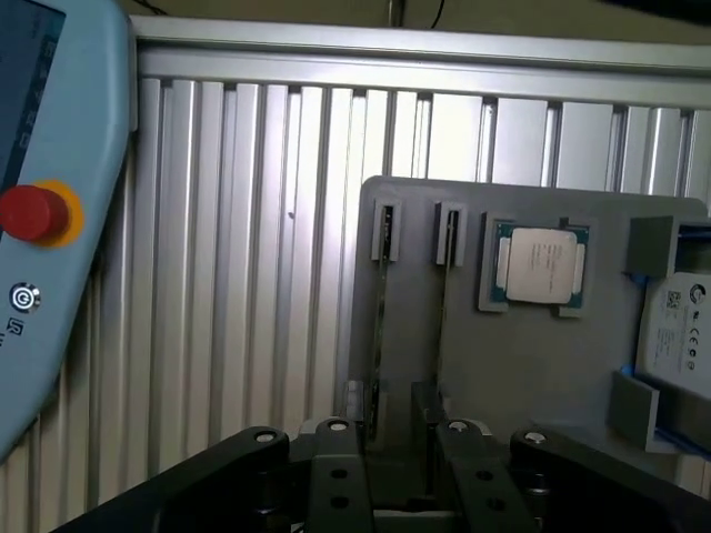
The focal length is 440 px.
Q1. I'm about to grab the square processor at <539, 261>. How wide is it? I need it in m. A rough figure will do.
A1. 0.05m

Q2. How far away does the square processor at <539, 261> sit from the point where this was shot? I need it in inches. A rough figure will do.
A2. 10in

